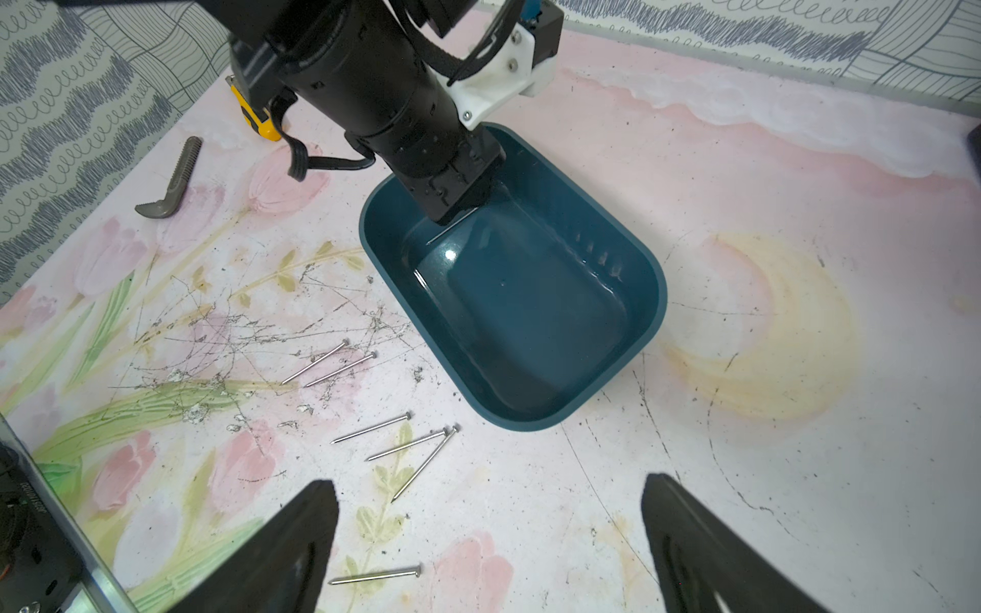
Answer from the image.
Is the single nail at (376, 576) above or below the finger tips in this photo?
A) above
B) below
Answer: B) below
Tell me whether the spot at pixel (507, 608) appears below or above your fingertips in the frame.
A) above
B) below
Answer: B) below
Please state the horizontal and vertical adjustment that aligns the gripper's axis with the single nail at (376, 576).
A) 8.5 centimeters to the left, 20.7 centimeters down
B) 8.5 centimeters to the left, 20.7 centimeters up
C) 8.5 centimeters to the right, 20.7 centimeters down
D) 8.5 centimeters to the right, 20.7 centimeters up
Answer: A) 8.5 centimeters to the left, 20.7 centimeters down
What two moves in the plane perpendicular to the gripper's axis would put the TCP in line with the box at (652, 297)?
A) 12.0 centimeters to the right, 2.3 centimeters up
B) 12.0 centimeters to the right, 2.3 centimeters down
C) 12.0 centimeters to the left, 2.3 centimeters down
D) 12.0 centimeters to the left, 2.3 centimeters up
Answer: B) 12.0 centimeters to the right, 2.3 centimeters down
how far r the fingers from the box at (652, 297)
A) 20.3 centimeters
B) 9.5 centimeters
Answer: A) 20.3 centimeters
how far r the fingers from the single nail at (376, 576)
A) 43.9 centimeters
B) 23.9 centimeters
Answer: B) 23.9 centimeters
